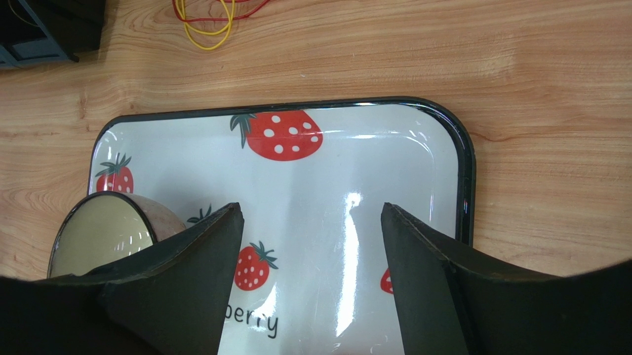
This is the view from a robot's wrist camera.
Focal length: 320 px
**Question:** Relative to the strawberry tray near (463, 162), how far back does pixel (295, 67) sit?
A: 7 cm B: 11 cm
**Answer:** A

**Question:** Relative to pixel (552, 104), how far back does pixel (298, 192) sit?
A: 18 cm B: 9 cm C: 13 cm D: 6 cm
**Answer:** D

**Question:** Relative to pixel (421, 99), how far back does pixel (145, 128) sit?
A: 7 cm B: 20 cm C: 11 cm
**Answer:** C

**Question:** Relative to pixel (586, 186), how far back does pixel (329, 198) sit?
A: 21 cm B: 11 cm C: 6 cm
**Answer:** C

